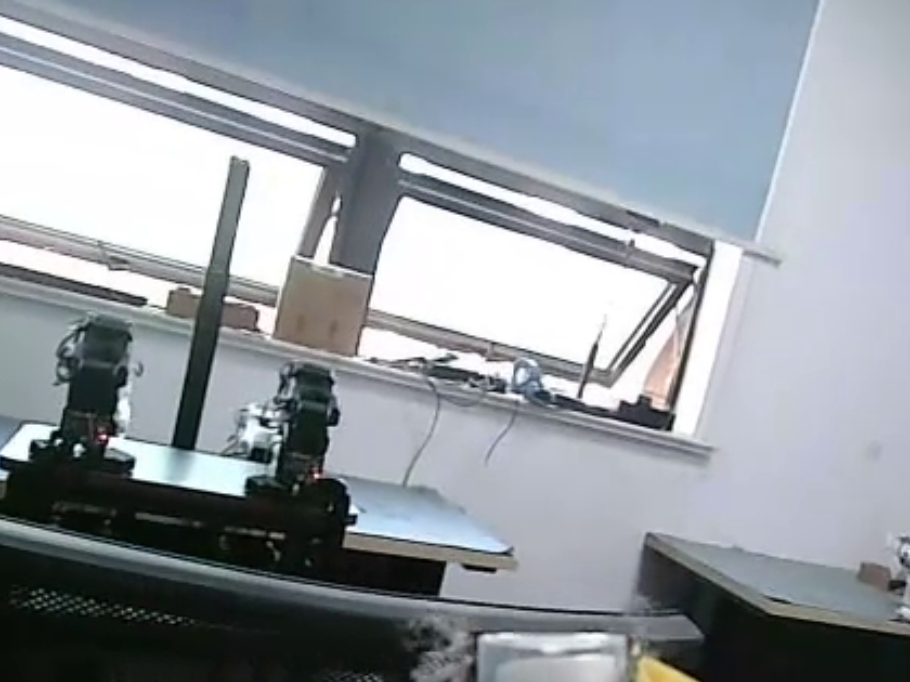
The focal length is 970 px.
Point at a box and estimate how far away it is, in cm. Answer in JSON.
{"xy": [326, 299], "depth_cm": 203.0}
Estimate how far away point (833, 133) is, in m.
2.363
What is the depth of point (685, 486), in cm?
245.3
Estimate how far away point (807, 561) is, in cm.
260.4
